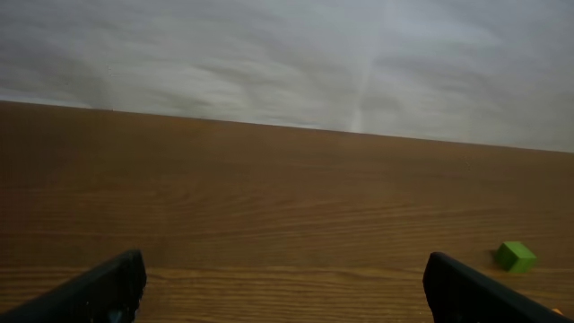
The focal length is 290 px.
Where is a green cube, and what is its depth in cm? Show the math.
Location: (516, 256)
Endpoints: (502, 269), (525, 247)
Span in pixels = √((525 − 502)² + (269 − 247)²) = 32 px
True span ≈ 3.9 cm
Distance from the camera = focal length × true span ÷ span in pixels = 290 × 3.9 ÷ 32 = 35.3 cm
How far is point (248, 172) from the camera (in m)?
0.47
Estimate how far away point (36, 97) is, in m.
0.58
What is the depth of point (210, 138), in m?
0.56
